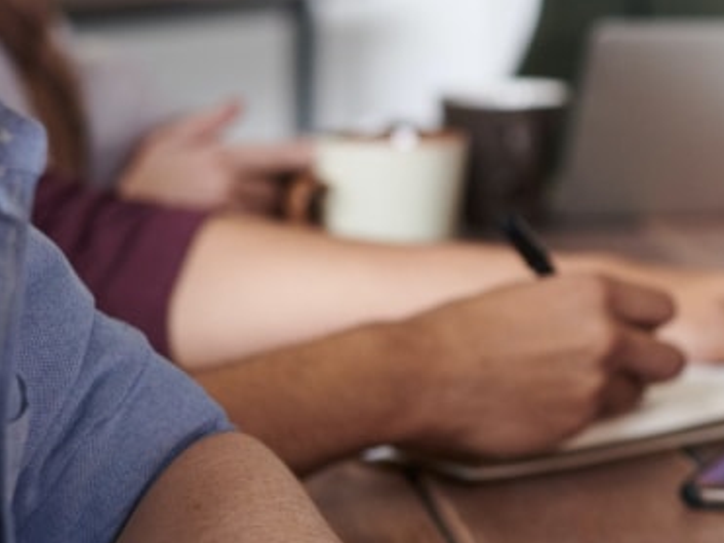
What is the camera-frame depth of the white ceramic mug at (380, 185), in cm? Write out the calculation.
Edges: (314, 169), (466, 169)
Physical span across the line of sight ≈ 13.0 cm
Span in pixels = 466 - 314 = 152 px
Focal length ≈ 1970 px
Depth = focal length * physical span / span in pixels = 1970 * 13.0 / 152 = 168.5 cm
